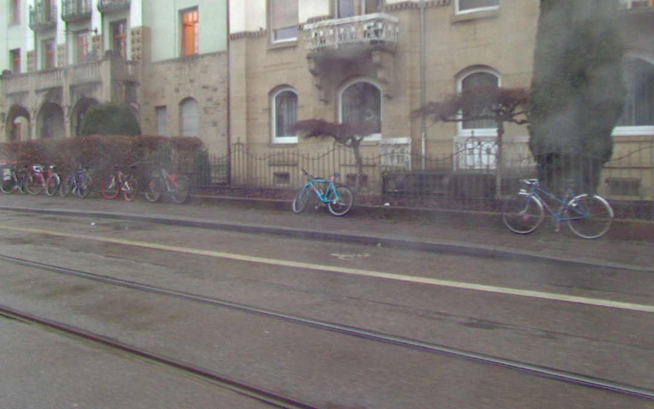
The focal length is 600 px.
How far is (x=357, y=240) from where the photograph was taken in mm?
10457

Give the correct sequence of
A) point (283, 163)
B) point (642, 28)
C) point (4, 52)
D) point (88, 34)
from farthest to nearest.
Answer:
1. point (4, 52)
2. point (88, 34)
3. point (283, 163)
4. point (642, 28)

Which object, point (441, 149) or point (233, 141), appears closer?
point (441, 149)

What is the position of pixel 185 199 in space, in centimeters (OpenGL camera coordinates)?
(-378, 12, -1598)

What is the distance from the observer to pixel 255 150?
74.0 feet

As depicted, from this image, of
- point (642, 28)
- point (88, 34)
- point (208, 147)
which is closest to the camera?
point (642, 28)

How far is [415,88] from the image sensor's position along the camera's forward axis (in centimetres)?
1833

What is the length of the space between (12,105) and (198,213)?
64.6ft

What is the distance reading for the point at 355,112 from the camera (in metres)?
20.6

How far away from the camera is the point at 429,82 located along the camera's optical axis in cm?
1821

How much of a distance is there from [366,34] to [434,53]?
214cm

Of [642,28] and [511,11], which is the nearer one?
[642,28]

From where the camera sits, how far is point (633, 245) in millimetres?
9662

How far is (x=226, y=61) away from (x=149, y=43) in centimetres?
482

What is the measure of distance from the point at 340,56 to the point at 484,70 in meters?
4.32

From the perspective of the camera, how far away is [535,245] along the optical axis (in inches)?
387

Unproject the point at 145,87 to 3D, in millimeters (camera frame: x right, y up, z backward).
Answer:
(-7935, 4956, -25618)

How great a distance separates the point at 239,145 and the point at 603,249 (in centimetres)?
1540

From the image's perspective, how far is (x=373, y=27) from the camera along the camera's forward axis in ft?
57.8

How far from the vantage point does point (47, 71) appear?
30.9 meters

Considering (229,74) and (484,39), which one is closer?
(484,39)

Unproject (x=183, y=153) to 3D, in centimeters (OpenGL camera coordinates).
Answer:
(-510, 174, -2115)

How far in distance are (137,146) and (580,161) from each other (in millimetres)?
13892
